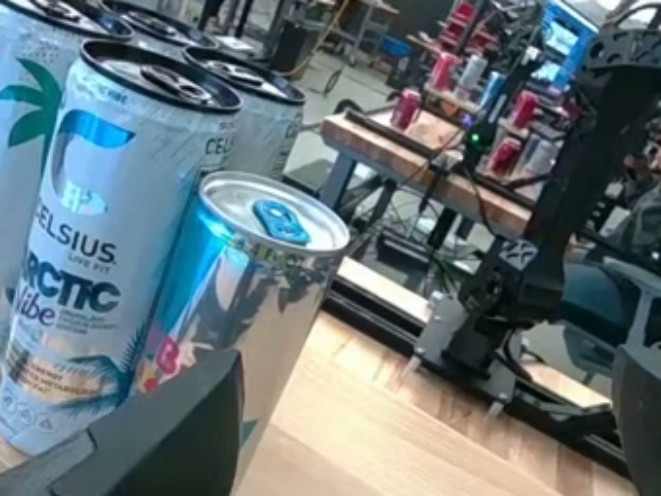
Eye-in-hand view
fingers to the blue-and-silver canned beverage at pixel (261,238) how far
Report lengths in mm. Answer: 94
